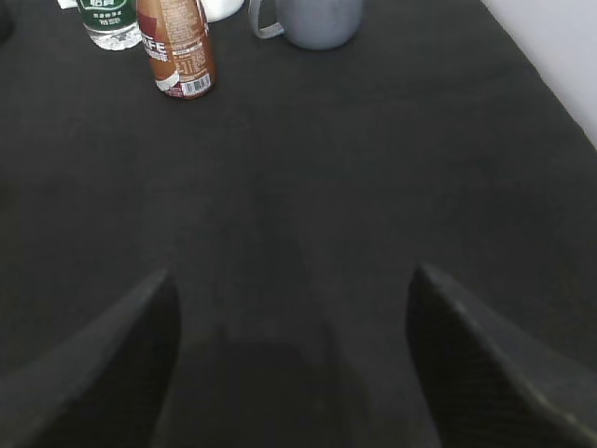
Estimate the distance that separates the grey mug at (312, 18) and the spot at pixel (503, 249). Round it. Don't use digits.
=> Twenty-four centimetres
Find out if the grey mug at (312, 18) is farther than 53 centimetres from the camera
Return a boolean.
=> False
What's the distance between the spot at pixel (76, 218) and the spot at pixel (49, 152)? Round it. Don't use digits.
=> Seven centimetres
